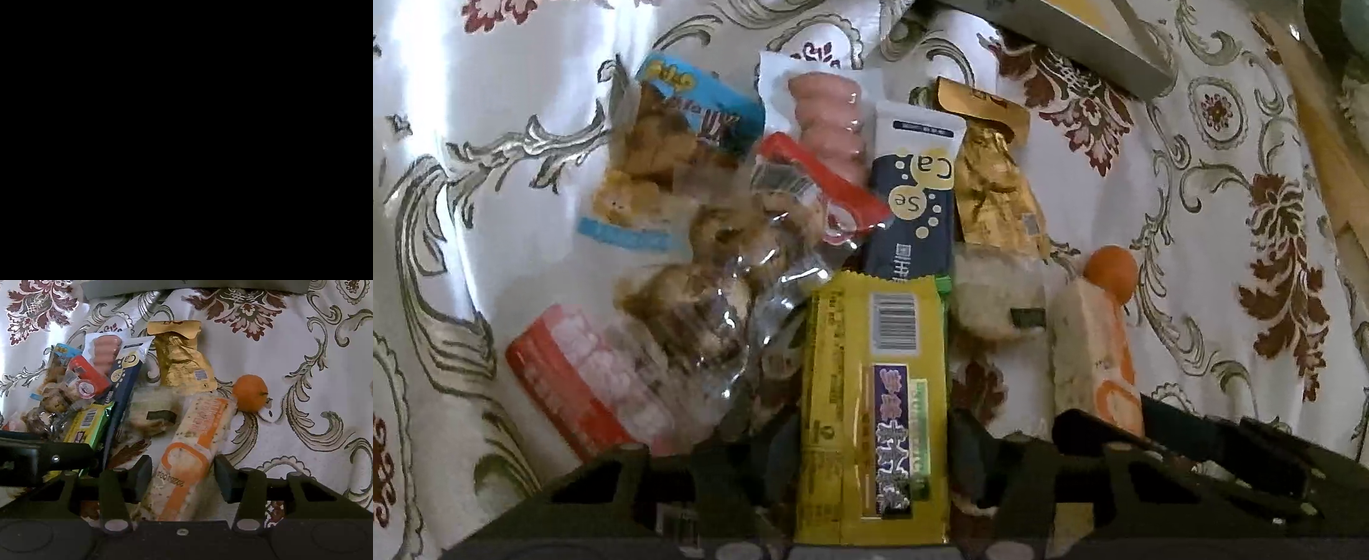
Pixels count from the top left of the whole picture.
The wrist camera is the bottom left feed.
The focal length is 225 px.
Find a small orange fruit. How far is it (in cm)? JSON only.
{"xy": [250, 393], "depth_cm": 20.2}
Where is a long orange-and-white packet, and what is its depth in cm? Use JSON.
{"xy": [195, 455], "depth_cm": 15.4}
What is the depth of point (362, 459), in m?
0.134
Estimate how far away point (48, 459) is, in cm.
10.6
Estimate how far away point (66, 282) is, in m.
0.318
